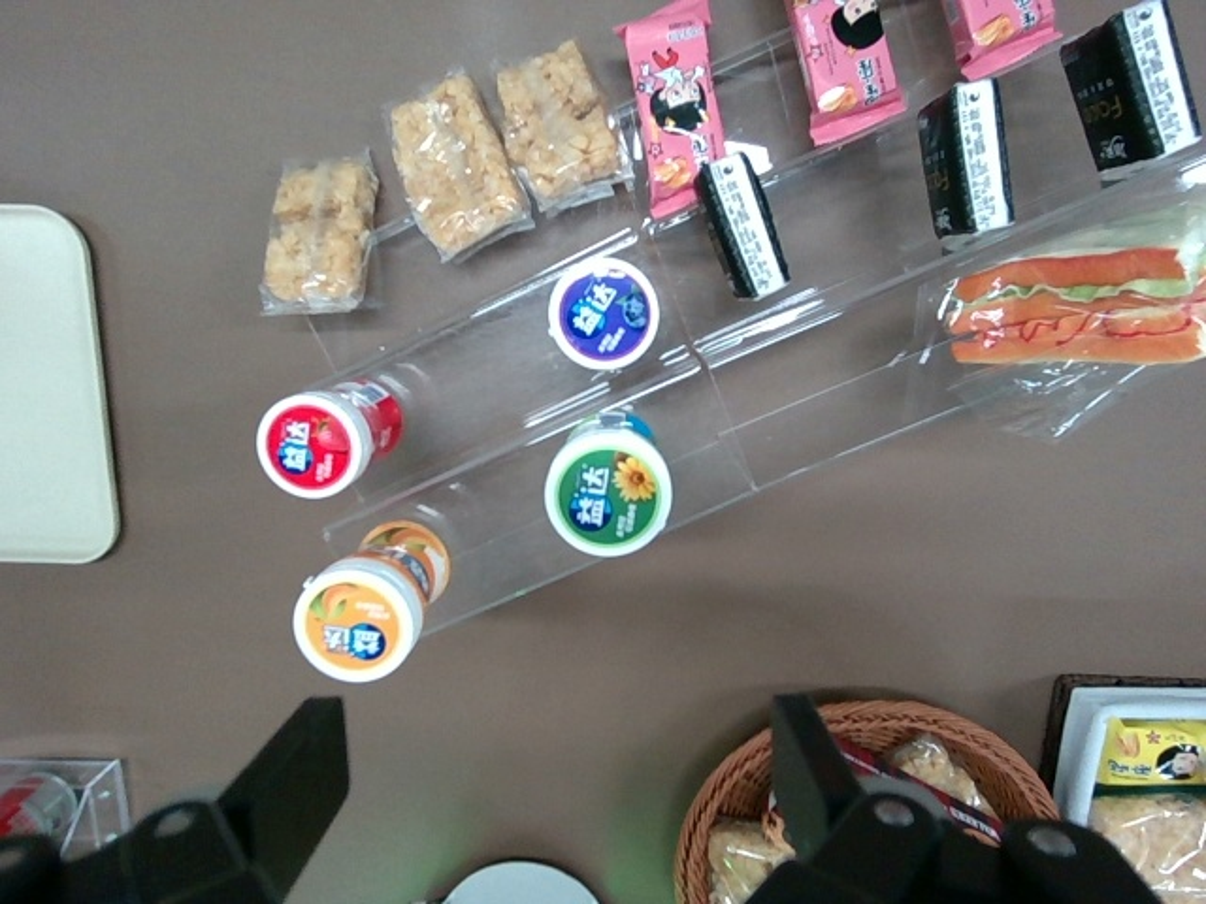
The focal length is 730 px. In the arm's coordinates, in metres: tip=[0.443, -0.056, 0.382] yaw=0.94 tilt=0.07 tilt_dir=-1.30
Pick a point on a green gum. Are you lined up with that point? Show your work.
Green gum: at (607, 490)
Where the gripper would land: (605, 510)
Offset right in the picture ≈ 0.001 m
Offset up in the picture ≈ 0.008 m
Picture right, in the arm's axes = (cos(yaw), sin(yaw)) = (cos(0.94), sin(0.94)) = (0.590, 0.808)
Picture up, in the arm's axes = (-sin(yaw), cos(yaw)) = (-0.808, 0.590)
Move = offset right × picture right + offset up × picture up = 0.001 × (0.590, 0.808) + 0.008 × (-0.808, 0.590) = (-0.006, 0.006) m
Target = tip + move = (0.443, -0.056) + (-0.006, 0.006) = (0.437, -0.050) m
Distance to move = √((-0.006)² + 0.006²) = 0.008 m
Lined up (within 0.02 m)? 0.008 < 0.02, so yes
